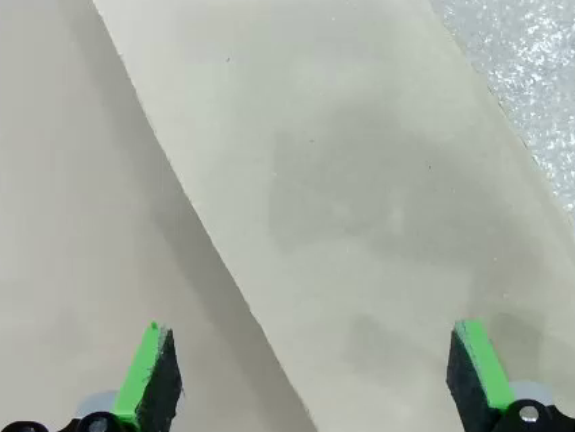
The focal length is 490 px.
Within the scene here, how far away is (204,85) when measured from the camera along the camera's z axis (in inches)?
7.76

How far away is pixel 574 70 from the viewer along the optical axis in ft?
0.700

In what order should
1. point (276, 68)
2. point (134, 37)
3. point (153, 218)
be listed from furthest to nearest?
point (153, 218), point (134, 37), point (276, 68)

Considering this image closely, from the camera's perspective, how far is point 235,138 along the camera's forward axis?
0.633ft

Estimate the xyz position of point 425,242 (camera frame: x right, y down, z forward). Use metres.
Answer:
(0.045, 0.009, 0.156)

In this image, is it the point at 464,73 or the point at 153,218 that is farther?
the point at 153,218

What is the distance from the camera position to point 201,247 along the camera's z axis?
251mm

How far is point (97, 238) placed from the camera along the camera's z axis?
10.27 inches

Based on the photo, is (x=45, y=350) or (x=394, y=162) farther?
(x=45, y=350)

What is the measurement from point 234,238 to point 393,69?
0.097 metres

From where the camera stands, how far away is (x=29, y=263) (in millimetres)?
268

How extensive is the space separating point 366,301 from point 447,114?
0.073m

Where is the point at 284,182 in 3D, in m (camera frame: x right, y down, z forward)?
(-0.001, -0.012, 0.184)

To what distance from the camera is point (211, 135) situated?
0.200 meters

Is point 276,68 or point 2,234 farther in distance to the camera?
point 2,234

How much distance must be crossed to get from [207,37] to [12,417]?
10.35 inches

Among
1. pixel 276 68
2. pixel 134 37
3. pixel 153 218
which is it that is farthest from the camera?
pixel 153 218

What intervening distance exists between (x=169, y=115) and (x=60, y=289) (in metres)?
0.130

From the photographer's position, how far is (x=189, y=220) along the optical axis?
0.253 m

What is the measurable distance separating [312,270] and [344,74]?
74 millimetres

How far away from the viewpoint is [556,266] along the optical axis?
5.18 inches

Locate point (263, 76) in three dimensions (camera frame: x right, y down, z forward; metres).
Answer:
(-0.009, -0.052, 0.179)

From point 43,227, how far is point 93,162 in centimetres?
5.1
